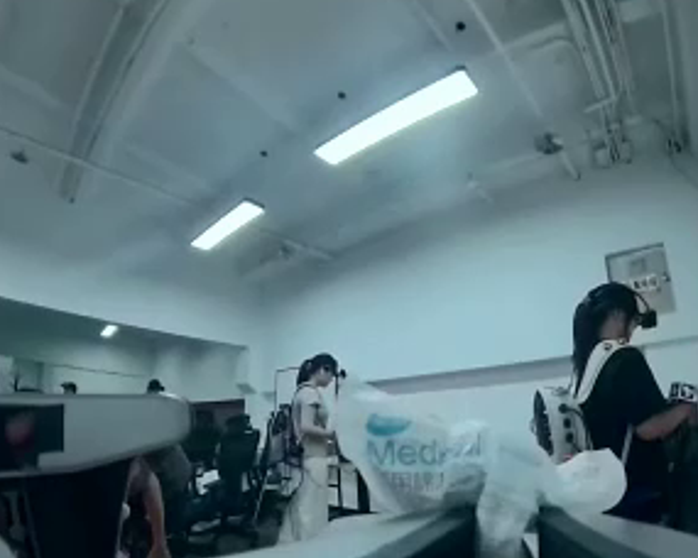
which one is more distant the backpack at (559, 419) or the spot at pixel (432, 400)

the spot at pixel (432, 400)

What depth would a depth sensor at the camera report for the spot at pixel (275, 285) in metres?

5.65 meters

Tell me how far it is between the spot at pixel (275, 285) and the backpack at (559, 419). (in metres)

5.04 meters

